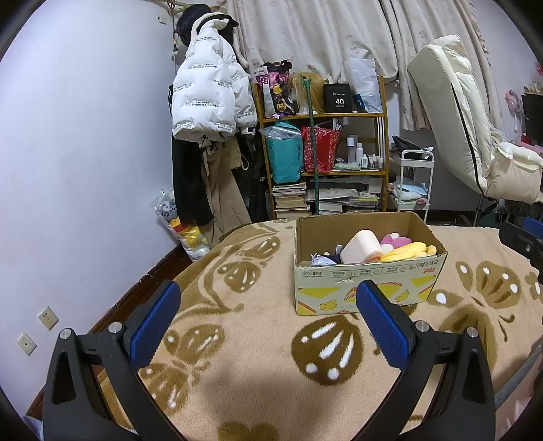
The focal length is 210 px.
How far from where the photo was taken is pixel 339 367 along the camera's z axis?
229 mm

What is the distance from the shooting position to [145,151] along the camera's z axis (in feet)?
3.254

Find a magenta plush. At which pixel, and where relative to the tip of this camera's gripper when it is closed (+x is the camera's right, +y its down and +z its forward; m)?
(394, 240), offset (0.250, 0.003, 0.232)

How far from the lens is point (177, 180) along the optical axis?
101.5 cm

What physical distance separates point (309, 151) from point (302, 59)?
0.631 metres

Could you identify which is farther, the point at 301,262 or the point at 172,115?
the point at 172,115

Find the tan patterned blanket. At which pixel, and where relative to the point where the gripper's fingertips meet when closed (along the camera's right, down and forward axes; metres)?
(258, 356), offset (-0.015, 0.166, 0.133)

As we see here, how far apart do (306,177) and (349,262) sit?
89.7 cm

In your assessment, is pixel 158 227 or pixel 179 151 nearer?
pixel 179 151

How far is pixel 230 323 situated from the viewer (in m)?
0.327

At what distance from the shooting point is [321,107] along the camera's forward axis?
1009mm

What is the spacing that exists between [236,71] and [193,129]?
1.434 feet

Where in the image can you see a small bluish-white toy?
(321, 260)

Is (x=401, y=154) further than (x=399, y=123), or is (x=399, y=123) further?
(x=399, y=123)

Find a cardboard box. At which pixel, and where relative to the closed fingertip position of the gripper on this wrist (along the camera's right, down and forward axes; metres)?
[334,288], offset (0.094, 0.061, 0.149)

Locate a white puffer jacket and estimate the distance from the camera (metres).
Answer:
(207,102), 0.735 metres

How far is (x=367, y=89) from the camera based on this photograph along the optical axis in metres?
0.864

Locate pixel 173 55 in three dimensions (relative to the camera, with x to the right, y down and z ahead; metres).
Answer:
(-0.671, -1.170, 1.007)

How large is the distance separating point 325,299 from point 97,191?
1.037 meters

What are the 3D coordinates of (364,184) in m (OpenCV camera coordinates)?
(0.574, -0.220, 1.142)

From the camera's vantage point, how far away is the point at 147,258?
106.3 cm

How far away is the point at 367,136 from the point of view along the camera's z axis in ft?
3.875

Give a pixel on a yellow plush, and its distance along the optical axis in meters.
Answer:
(409, 251), 0.256 meters
